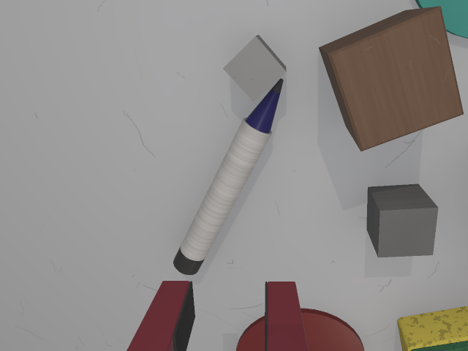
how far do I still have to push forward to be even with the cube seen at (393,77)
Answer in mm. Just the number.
45

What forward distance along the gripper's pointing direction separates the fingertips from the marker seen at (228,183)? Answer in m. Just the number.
0.077

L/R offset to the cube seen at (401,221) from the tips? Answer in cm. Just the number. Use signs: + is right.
+8.2

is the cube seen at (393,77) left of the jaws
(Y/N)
N

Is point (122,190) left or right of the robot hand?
left

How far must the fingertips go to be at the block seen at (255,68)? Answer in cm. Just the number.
10.1

